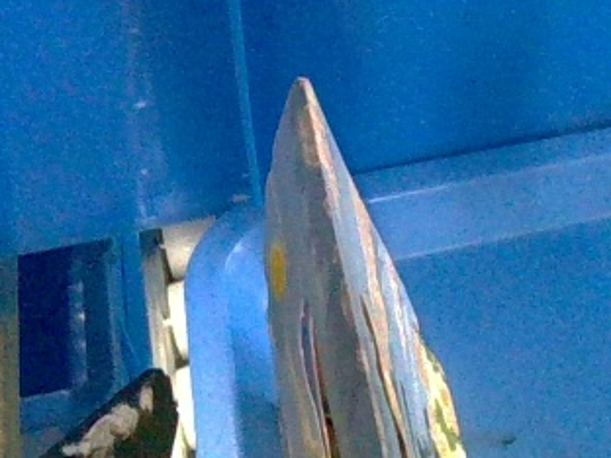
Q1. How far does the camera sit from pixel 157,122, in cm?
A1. Roughly 24.5 cm.

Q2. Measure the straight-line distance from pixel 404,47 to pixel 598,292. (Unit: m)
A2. approx 0.127 m

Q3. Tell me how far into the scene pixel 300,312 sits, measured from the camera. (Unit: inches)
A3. Estimated at 5.9 in.

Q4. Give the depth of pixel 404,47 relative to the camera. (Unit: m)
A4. I'd estimate 0.240 m.

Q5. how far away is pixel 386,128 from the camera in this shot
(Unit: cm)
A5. Approximately 27.4 cm.

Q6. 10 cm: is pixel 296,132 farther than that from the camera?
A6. Yes.

